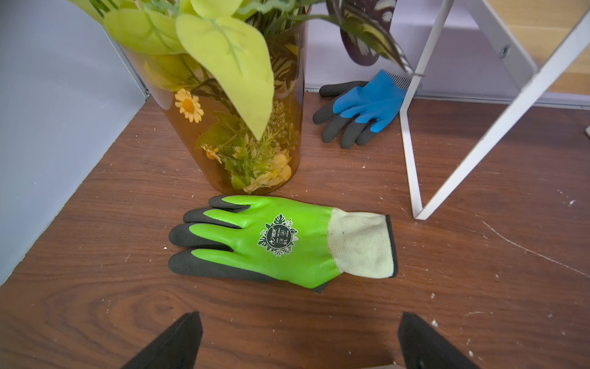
Q: Would the hand remain short of the vase following a 200 mm forward move along its axis? Return a boolean.
A: false
Q: left or right of the jaws: the blue glove located at (367, 105)
A: I'd say right.
Q: Distance of the green glove located at (280, 243) from the gripper fingertips? No need to be exact.
A: roughly 128 mm
Q: lateral offset of the vase from the end effector's fingertips. No need to be exact.
A: From here, 55 mm to the left.
Q: how far is the blue glove located at (367, 105) in front of gripper along the direction its pointing
No need to be exact.
A: That'd be 291 mm.
Q: in gripper-cam coordinates, is the blue glove located at (367, 105) an up move or a down move?
A: That's a move up.
